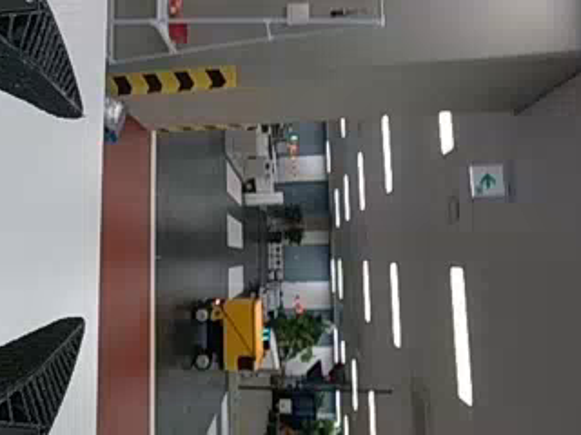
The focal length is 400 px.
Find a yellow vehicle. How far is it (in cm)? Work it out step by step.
Pixel: (229, 318)
Endpoints: (228, 299), (228, 370)
Size in the image = 370 - 299 = 71 px
True size ≈ 73.9 cm
Distance from the camera = focal length · true size / size in the image = 400 · 73.9 / 71 = 416.3 cm
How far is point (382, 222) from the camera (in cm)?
714.0
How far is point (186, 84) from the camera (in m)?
2.303
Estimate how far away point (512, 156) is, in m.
2.836
